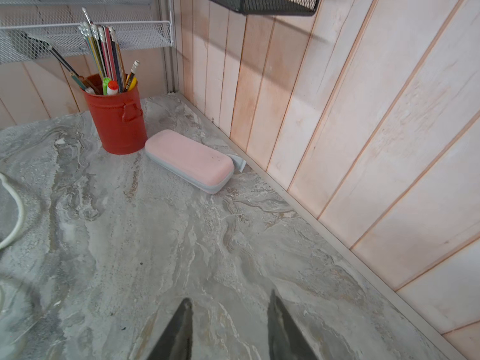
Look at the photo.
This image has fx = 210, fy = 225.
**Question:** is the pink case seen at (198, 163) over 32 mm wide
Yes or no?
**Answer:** yes

